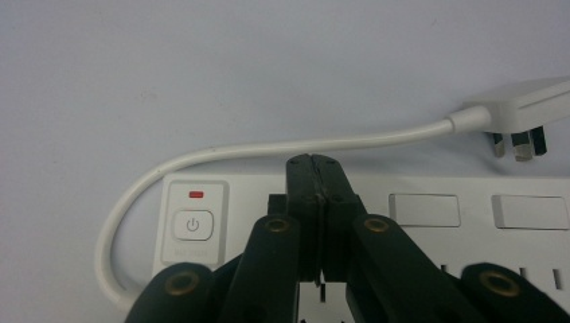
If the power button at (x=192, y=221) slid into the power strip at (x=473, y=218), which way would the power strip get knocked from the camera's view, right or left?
right
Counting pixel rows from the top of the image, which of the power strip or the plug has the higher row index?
the power strip
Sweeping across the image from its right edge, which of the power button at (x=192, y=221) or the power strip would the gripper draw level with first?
the power strip
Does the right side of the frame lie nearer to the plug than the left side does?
yes
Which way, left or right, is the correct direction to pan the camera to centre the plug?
right
